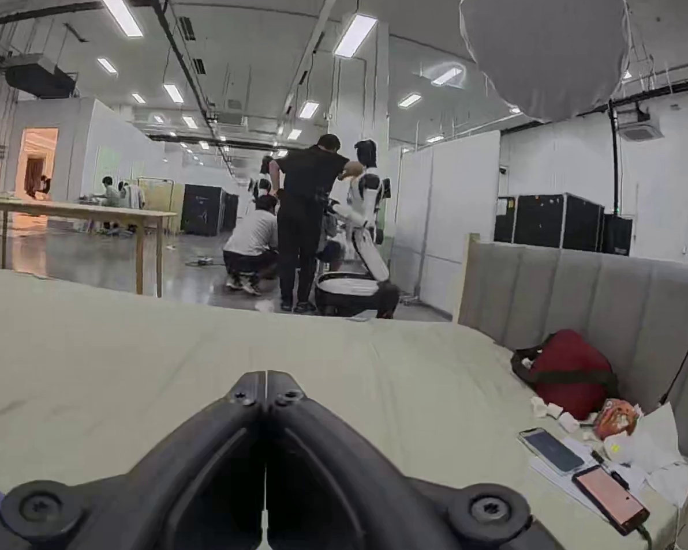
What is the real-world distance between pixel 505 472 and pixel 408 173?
3896mm

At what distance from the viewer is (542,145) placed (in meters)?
6.520

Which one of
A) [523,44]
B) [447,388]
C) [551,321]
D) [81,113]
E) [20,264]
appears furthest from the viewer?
[81,113]

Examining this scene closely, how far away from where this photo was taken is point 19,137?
4.264m

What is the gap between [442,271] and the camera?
3302 millimetres

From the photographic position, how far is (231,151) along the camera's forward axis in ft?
23.517

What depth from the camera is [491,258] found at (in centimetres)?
116.4

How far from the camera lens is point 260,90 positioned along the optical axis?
7.439 metres

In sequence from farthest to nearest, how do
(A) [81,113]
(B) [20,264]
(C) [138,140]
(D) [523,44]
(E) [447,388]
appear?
(C) [138,140], (A) [81,113], (B) [20,264], (D) [523,44], (E) [447,388]

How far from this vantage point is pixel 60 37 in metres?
3.731

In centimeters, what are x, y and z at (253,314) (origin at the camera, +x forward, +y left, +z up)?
(112.1, 31.5, -14.3)

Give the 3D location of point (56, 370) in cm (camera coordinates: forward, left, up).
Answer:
(44.5, 53.1, -20.8)

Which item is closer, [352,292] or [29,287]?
[29,287]

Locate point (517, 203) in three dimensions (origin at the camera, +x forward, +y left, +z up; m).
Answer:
(4.256, -2.507, 0.916)

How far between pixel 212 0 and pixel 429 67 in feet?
16.310

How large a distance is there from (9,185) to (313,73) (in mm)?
7576

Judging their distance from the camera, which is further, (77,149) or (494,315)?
(77,149)

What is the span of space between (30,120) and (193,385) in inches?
327.11

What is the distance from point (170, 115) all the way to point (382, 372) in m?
8.366

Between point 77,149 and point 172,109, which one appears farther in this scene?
point 172,109

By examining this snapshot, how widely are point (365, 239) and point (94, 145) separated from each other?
6.363 m

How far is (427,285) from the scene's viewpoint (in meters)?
3.536

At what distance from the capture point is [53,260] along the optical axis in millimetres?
2998
